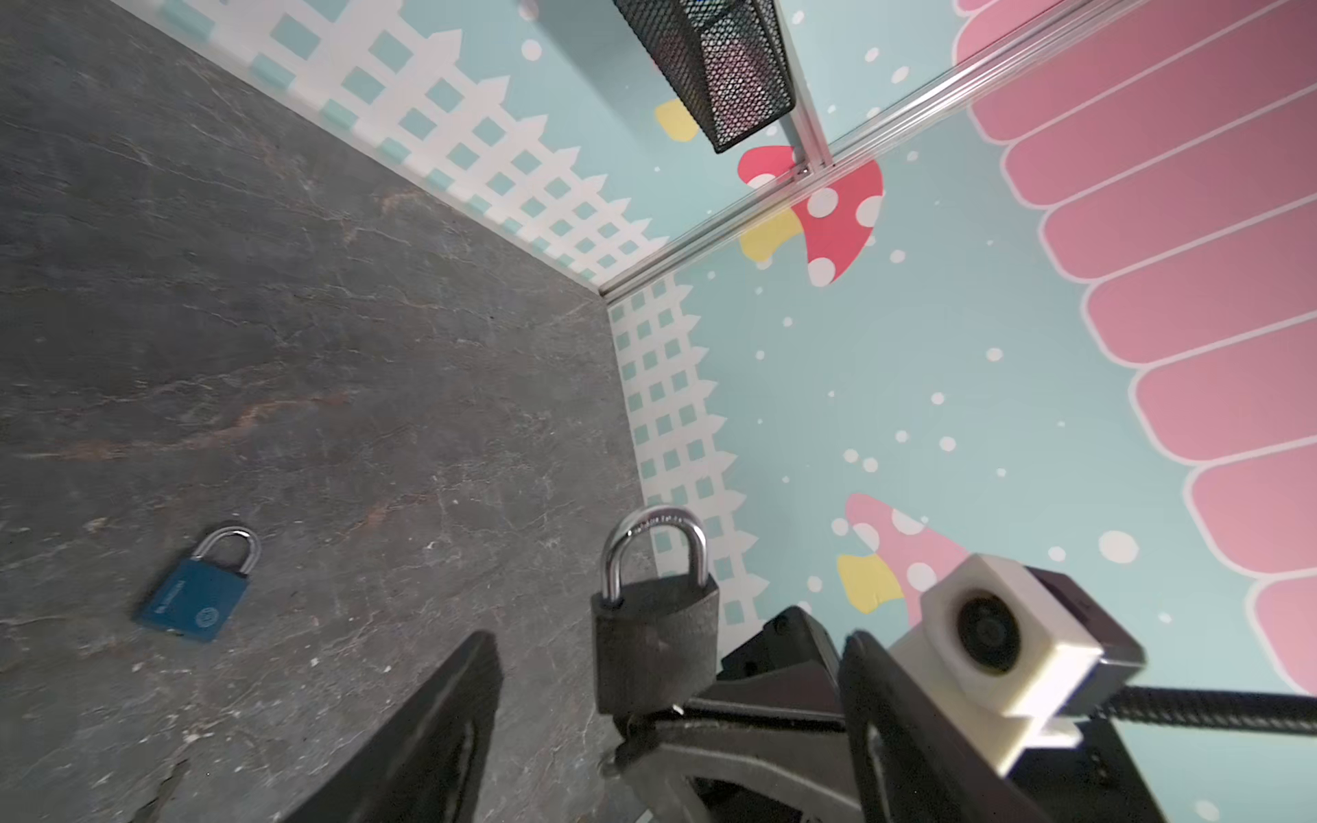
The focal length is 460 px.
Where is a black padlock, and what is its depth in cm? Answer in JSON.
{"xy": [656, 641], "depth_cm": 10.9}
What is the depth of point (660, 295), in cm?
87.1
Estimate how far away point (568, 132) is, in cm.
59.7
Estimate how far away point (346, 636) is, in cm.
34.3
